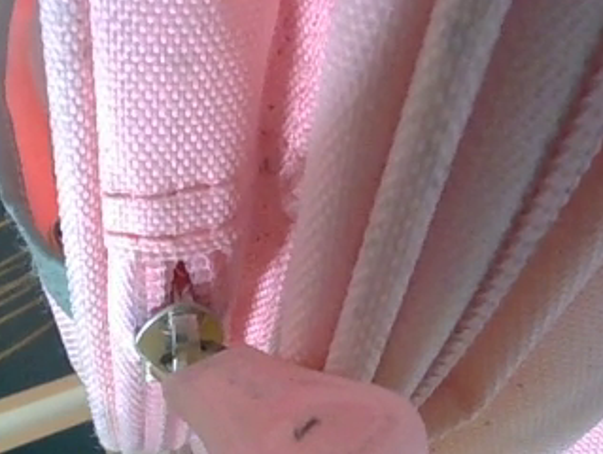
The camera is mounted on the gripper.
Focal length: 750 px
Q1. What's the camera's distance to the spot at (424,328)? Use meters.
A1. 0.095 m

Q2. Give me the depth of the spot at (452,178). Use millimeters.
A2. 84 mm

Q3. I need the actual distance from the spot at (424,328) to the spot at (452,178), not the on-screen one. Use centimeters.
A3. 2.1 cm

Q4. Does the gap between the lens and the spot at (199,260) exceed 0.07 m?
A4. Yep

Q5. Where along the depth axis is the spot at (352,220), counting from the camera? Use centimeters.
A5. 8.5 cm

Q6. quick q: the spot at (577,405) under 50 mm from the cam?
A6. Nope

